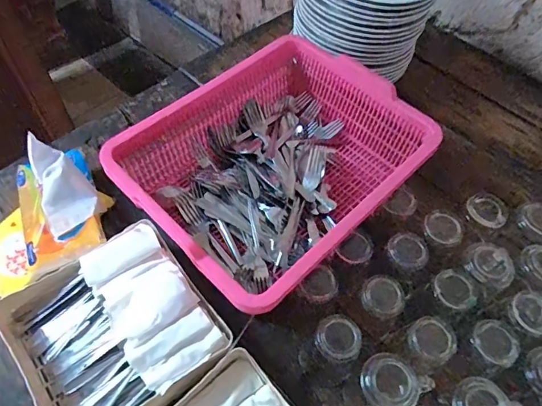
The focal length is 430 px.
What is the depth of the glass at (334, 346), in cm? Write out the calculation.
Opposite edges: (351, 320), (312, 379)
Real size ≈ 8.7 cm
Size in the image = √((351 − 312)² + (379 − 320)²) = 71 px
Depth = focal length × real size / size in the image = 430 × 8.7 / 71 = 52.7 cm
